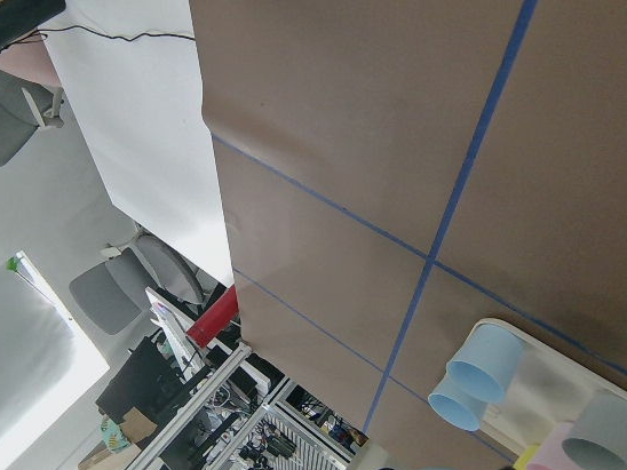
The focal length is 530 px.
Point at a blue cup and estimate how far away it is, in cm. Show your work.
Pixel: (483, 366)
Edges: (468, 393), (508, 332)
Apparent size = sqrt((508 - 468)^2 + (393 - 332)^2) = 73 px
Actual size: about 9.6 cm
Distance from the camera = focal length * actual size / apparent size = 530 * 9.6 / 73 = 69.7 cm
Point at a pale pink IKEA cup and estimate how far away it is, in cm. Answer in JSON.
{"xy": [552, 469], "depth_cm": 69.3}
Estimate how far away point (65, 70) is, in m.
1.331
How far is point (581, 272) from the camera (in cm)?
55.0
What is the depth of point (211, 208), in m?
1.299
